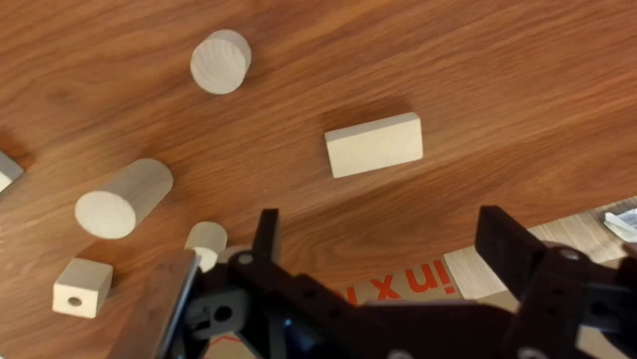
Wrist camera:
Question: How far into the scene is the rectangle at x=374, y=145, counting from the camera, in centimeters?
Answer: 23.7

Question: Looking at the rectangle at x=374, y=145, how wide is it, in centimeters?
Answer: 3.1

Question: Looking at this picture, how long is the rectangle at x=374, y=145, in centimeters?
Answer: 6.1

